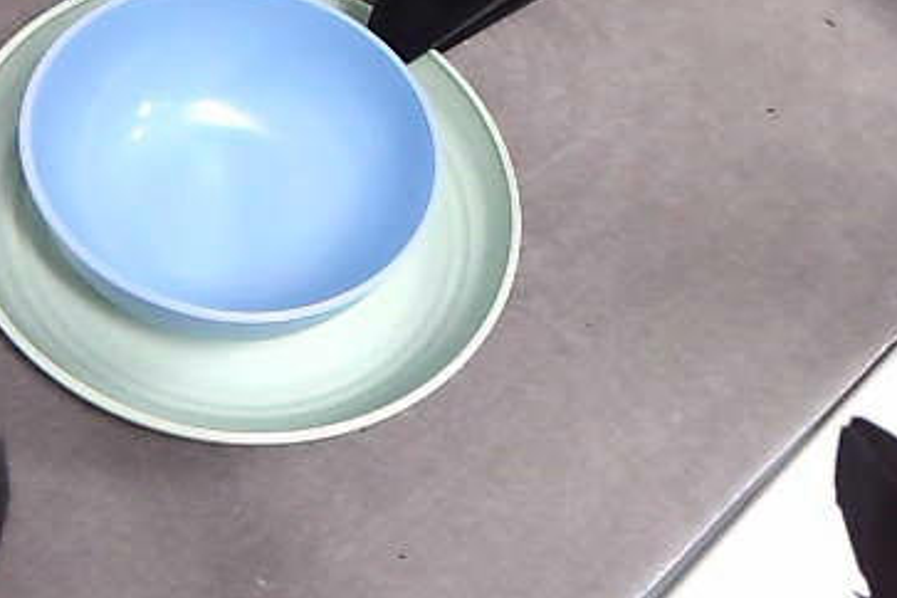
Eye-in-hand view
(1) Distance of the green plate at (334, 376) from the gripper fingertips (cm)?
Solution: 26.5 cm, roughly.
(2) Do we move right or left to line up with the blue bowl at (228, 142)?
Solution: It's left for the blue bowl at (228, 142).
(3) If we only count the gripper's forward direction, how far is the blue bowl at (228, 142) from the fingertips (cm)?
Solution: Approximately 29.8 cm.
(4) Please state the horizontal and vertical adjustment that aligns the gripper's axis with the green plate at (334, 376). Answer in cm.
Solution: The gripper should go 3.2 cm left and 12.5 cm down.
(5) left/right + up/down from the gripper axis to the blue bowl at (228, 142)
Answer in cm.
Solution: The in-plane displacement from the gripper axis to the blue bowl at (228, 142) amounts to 7.6 cm left and 6.2 cm down.
